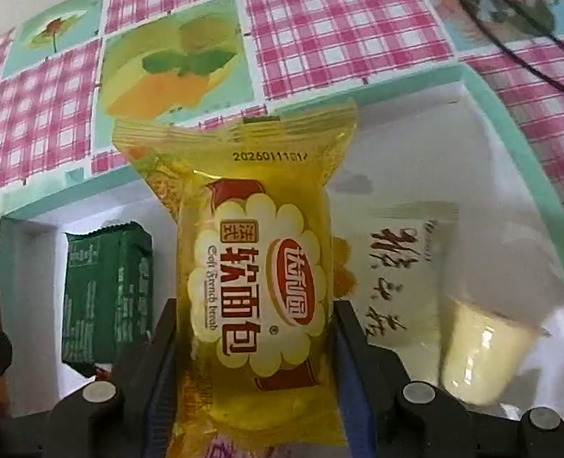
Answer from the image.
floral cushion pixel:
Not in this picture.
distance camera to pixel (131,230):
0.212 metres.
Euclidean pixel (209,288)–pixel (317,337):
0.028 metres.
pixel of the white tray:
(506,152)
